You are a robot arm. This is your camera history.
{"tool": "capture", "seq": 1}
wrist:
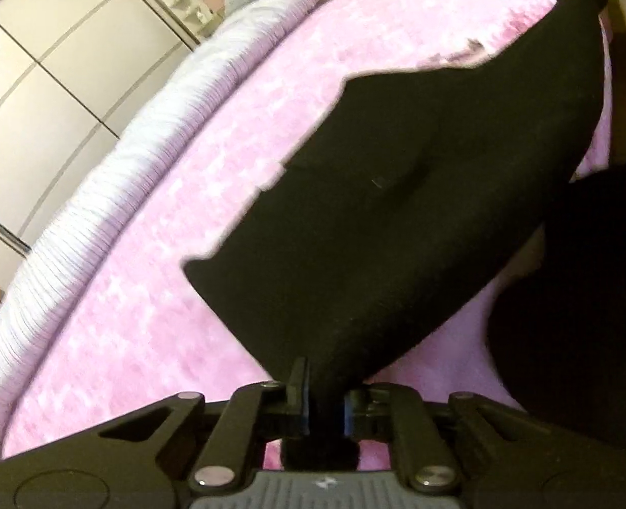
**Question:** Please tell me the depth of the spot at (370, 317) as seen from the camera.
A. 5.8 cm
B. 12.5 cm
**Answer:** B.

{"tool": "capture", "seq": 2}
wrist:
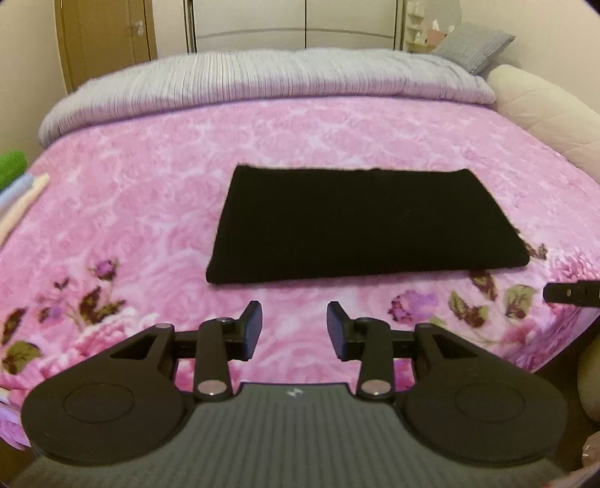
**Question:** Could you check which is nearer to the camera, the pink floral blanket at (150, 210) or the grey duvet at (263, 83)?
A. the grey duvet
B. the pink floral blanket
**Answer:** B.

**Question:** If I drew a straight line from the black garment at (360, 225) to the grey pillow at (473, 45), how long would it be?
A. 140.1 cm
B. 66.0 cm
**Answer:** A.

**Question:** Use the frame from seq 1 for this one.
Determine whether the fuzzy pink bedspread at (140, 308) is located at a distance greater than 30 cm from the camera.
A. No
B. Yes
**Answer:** B.

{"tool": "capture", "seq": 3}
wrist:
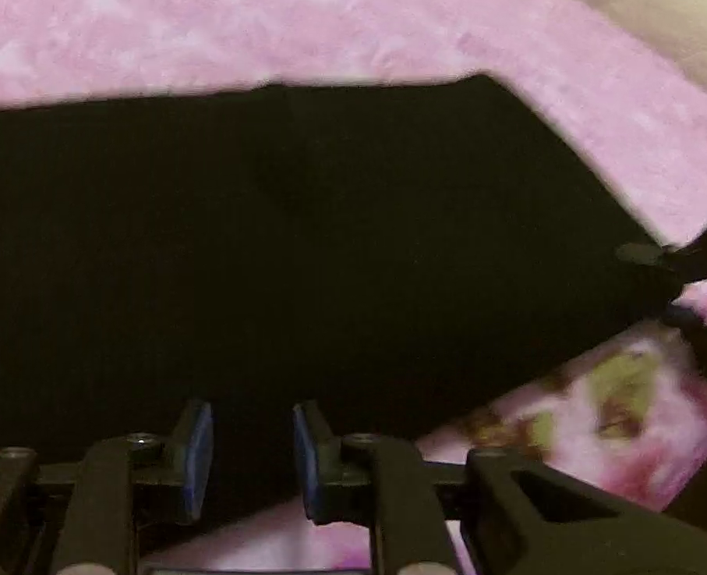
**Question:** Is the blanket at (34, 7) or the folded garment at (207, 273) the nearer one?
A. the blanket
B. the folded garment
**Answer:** B.

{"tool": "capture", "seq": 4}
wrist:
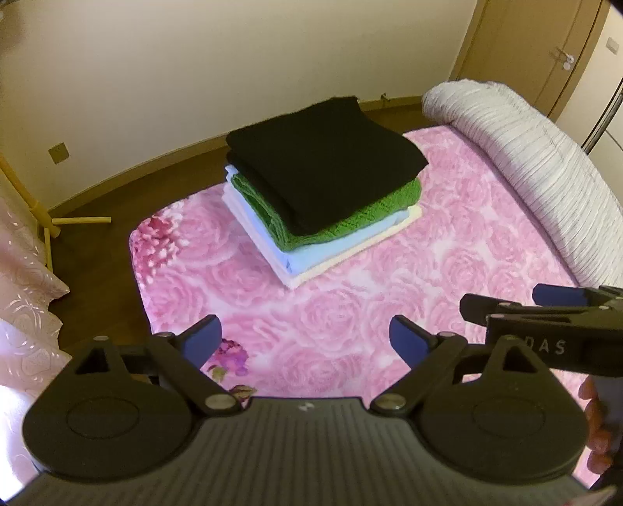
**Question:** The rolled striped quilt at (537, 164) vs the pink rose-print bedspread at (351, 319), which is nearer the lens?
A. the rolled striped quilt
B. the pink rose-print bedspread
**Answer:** B.

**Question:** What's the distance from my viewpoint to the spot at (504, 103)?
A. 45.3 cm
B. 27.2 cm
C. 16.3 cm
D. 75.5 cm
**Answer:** D.

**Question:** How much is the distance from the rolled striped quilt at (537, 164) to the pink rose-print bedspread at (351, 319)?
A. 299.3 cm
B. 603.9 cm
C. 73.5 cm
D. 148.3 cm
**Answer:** C.

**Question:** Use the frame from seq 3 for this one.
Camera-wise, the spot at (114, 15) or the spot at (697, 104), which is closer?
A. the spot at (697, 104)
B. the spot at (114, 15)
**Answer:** B.

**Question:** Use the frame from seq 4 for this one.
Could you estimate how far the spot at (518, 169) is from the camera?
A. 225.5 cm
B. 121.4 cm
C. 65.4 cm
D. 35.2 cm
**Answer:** C.

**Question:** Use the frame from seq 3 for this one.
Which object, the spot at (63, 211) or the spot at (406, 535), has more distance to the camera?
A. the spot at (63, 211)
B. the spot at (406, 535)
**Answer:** A.

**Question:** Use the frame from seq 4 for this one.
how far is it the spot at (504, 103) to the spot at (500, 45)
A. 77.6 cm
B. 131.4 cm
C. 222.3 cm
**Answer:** B.

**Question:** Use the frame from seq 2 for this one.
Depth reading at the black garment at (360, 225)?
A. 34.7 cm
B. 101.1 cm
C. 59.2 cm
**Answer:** A.

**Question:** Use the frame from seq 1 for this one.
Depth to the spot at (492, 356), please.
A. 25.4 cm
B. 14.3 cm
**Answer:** A.

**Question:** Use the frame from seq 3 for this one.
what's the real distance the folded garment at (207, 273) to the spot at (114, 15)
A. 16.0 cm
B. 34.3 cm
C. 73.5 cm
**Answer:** B.

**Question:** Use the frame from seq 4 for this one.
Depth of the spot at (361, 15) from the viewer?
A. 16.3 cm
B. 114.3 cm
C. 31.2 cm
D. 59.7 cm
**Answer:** B.

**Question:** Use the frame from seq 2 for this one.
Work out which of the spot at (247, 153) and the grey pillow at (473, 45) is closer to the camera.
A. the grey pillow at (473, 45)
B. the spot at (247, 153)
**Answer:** B.

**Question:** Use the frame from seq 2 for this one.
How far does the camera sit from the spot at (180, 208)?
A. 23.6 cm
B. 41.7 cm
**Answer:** B.

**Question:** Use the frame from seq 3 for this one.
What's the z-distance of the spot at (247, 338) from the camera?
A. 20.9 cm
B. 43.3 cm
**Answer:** A.

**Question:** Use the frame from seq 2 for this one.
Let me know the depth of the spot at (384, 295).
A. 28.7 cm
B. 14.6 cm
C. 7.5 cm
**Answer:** A.

